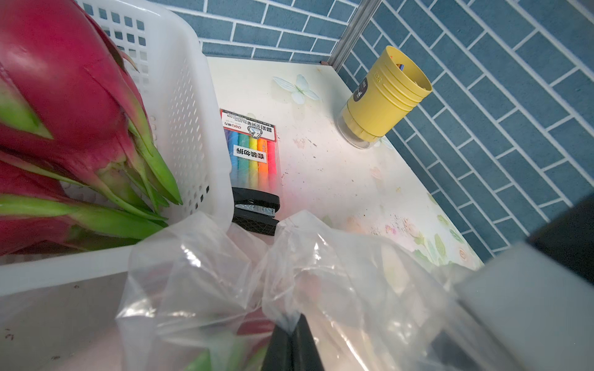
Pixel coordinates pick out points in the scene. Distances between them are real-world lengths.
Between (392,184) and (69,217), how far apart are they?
508 millimetres

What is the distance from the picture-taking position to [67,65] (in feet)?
0.37

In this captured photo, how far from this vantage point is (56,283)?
0.334 feet

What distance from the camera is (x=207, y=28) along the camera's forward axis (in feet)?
1.25

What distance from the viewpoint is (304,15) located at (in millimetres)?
464

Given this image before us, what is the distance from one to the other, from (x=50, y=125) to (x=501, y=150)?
26.40 inches

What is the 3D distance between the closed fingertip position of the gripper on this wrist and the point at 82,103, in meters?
0.16

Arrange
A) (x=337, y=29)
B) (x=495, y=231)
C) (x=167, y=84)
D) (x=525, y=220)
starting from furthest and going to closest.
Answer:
(x=337, y=29), (x=495, y=231), (x=525, y=220), (x=167, y=84)

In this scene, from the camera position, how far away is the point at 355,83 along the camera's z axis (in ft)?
2.06

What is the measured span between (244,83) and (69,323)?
39.2cm

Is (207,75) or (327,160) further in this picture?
(327,160)

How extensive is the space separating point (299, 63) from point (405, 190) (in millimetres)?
424

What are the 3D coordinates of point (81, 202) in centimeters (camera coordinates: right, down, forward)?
(-15.4, 0.2, 15.3)

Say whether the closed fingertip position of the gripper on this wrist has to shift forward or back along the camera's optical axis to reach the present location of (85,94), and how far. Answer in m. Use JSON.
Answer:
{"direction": "forward", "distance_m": 0.026}

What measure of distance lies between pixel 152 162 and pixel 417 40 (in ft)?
2.01

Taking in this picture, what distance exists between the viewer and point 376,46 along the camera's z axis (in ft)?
1.83

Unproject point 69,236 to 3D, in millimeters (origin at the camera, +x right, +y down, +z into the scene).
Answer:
(-167, 27, 156)

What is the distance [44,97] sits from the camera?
10.8 centimetres

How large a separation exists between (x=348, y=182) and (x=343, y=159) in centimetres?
5.4

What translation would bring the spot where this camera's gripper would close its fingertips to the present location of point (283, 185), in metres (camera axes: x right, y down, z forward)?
(-0.011, -0.069, 0.233)

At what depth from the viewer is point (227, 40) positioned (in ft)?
1.37

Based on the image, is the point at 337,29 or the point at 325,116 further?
the point at 337,29

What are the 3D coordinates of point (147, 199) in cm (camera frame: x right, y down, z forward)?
(-13.8, 0.1, 19.9)

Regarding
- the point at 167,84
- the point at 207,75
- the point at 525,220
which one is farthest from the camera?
the point at 525,220

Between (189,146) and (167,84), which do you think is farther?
(167,84)

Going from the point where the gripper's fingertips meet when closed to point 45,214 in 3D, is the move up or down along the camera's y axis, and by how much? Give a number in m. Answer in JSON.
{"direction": "up", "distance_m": 0.041}

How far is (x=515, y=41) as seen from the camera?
0.38 metres
